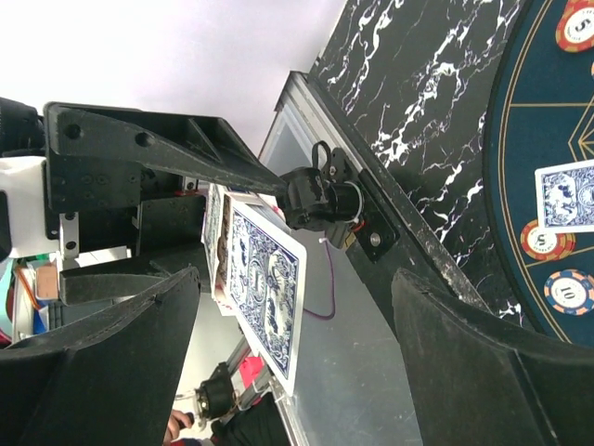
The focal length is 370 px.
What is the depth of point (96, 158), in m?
0.205
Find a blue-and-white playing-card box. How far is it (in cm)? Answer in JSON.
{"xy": [266, 260], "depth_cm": 16.0}
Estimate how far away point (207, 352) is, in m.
1.248
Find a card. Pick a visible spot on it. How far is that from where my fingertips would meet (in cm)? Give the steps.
Where the fingertips would meet: at (293, 275), depth ≈ 14.9 cm
Card: at (566, 185), depth ≈ 33.5 cm
Ahead = object depth - fingertip depth = 33.5 - 14.9 = 18.6 cm
Right of the fingertips ≈ 25.2 cm
Down from the fingertips ≈ -5.8 cm
Distance = √(ahead² + right² + down²) = √(18.6² + 25.2² + (-5.8)²) = 31.9 cm
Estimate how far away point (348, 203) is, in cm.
54.8
